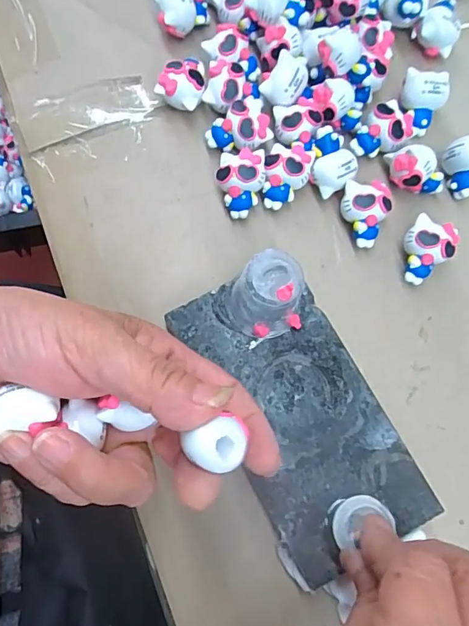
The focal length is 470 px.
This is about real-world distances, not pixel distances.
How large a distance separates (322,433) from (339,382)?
1.06 inches

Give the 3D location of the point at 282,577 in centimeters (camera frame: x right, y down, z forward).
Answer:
(2.3, 13.1, 22.5)

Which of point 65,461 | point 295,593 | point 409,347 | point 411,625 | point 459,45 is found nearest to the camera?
point 411,625

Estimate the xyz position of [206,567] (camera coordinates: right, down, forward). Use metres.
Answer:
(-0.014, 0.129, 0.229)

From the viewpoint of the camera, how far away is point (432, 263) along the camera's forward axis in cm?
26.1

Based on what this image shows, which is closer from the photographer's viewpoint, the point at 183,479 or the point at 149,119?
the point at 183,479

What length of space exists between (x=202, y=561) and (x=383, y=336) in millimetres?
154

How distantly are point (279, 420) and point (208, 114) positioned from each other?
0.591 ft

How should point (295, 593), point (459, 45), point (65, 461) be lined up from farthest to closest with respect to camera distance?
point (459, 45)
point (295, 593)
point (65, 461)

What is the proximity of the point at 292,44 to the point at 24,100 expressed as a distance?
16.0 cm

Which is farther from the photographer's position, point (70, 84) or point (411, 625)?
point (70, 84)

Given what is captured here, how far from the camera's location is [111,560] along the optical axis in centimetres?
24.5

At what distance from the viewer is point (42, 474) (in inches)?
6.54

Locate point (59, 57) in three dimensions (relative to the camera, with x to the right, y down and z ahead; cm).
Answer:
(-10.6, -15.2, 28.3)

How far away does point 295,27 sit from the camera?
277mm

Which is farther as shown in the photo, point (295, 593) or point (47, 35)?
point (47, 35)

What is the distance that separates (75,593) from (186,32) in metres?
0.322

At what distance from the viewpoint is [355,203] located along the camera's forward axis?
0.259m

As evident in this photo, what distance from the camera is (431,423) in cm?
25.6

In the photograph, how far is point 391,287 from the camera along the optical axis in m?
0.270

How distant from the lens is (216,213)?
0.269 meters

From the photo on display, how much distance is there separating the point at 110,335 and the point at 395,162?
192 mm

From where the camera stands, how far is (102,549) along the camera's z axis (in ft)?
0.809
